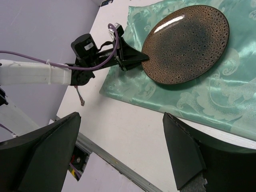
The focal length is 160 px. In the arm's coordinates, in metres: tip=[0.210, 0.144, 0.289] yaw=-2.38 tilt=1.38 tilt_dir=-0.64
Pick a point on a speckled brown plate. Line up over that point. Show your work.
Speckled brown plate: pixel (186, 44)
Going straight down, the gripper lands at: (204, 146)
Offset right in the image ≈ 0.006 m, ignoring height (the point only appears left of the landing spot because of the viewpoint)
Offset up in the image ≈ 0.277 m
Image right, in the arm's axes = (cos(yaw), sin(yaw)) = (cos(-2.38), sin(-2.38)) = (-0.724, -0.690)
Image up, in the arm's axes = (-sin(yaw), cos(yaw)) = (0.690, -0.724)
Move = offset right × image right + offset up × image up = 0.006 × (-0.724, -0.690) + 0.277 × (0.690, -0.724) = (0.187, -0.205) m
New position = tip + move = (0.210, 0.144) + (0.187, -0.205) = (0.397, -0.061) m
Length of the move = √(0.187² + (-0.205)²) = 0.277 m
Lined up already (within 0.02 m)? 0.277 ≥ 0.02, so no
